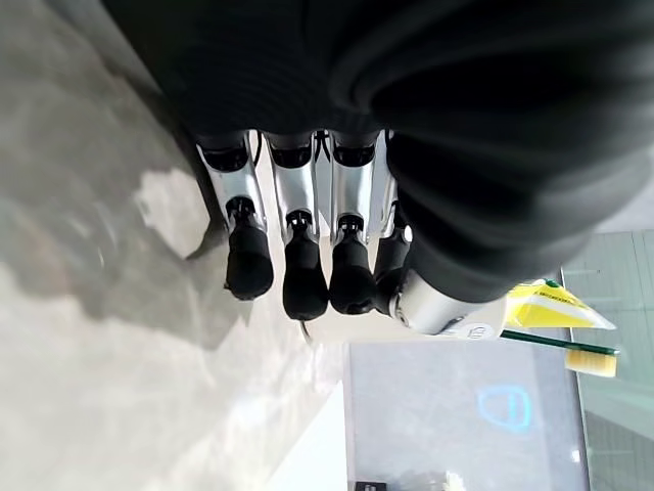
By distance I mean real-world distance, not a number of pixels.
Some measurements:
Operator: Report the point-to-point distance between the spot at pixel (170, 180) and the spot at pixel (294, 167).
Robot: 48 millimetres.
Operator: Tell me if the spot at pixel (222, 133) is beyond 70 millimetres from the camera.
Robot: Yes.
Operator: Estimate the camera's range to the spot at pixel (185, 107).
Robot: 83 millimetres.
